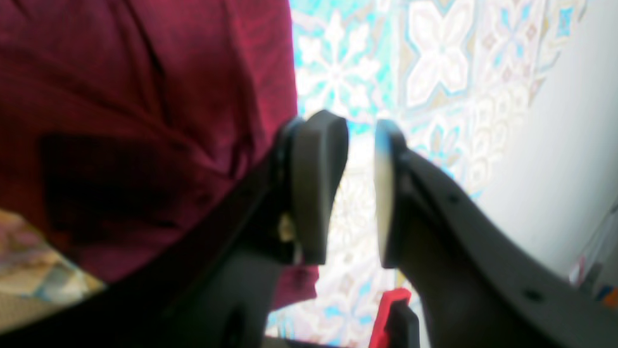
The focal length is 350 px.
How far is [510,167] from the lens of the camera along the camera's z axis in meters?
0.338

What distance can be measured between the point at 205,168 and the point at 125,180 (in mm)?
30

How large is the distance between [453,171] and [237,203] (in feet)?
0.803

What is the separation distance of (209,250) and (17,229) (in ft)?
0.375

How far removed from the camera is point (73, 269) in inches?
5.61

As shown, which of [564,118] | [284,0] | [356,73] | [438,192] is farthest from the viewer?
[564,118]

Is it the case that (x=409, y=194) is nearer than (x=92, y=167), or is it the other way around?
(x=409, y=194)

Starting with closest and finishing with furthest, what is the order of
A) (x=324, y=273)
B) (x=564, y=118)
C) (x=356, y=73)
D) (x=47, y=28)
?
(x=47, y=28) → (x=356, y=73) → (x=324, y=273) → (x=564, y=118)

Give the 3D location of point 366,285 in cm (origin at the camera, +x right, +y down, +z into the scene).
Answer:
(4.6, 8.6, 26.7)

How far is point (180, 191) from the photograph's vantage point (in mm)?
153

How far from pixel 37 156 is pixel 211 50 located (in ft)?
0.228

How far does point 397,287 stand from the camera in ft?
0.955

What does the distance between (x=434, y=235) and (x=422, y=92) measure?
7.25 inches

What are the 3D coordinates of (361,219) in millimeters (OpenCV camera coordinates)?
(37, 32, 242)

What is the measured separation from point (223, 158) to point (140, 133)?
0.034 m

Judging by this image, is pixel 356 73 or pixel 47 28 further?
pixel 356 73

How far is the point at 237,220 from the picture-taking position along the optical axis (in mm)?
76

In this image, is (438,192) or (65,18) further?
(65,18)

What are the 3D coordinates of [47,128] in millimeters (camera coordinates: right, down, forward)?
(-88, -15, 127)

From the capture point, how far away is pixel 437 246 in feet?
0.238

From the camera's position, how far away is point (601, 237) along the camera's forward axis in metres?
0.630

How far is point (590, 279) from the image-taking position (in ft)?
2.149

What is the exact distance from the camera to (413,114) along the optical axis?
0.779 feet
